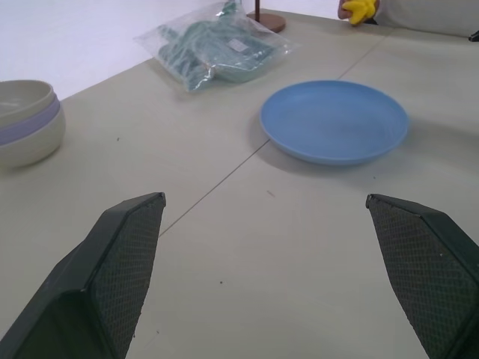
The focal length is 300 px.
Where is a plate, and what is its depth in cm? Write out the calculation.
Pixel: (335, 122)
Endpoints: (260, 123), (409, 123)
Size in pixels = 409 - 260 = 149 px
True size ≈ 19.0 cm
Depth = focal length * true size / size in pixels = 300 * 19.0 / 149 = 38.3 cm
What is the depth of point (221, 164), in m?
0.390
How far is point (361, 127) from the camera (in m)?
0.407
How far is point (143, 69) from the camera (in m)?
0.645
